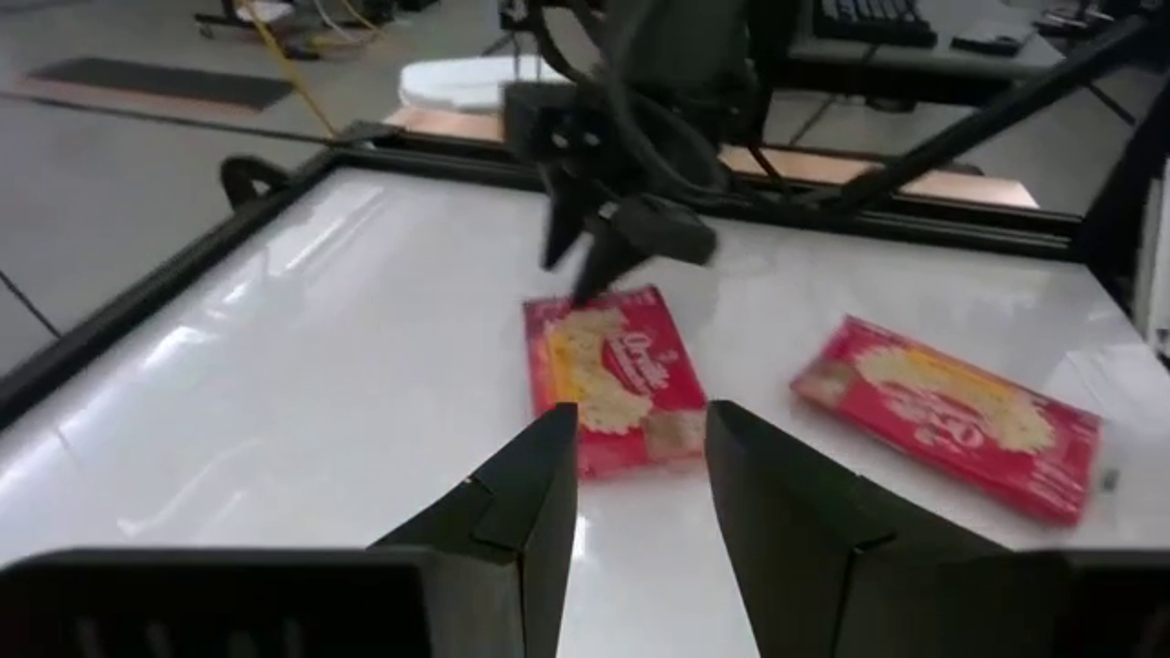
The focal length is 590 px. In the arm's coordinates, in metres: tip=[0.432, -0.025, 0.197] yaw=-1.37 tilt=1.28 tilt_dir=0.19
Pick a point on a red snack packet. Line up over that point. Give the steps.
Red snack packet: pixel (1006, 437)
Spot straight below the gripper: below the image
Error right in the image ~ 0.239 m
Error up in the image ~ 0.166 m
Image right, in the arm's axes = (cos(yaw), sin(yaw)) = (cos(-1.37), sin(-1.37)) = (0.199, -0.980)
Image up, in the arm's axes = (-sin(yaw), cos(yaw)) = (0.980, 0.199)
Move = error right * image right + error up * image up = 0.239 * (0.199, -0.980) + 0.166 * (0.980, 0.199) = (0.210, -0.201) m
New position = tip + move = (0.432, -0.025) + (0.210, -0.201) = (0.642, -0.226) m
Distance to move = sqrt(0.210**2 + (-0.201)**2) = 0.291 m
Lined up already (within 0.02 m)? 0.291 >= 0.02, so no
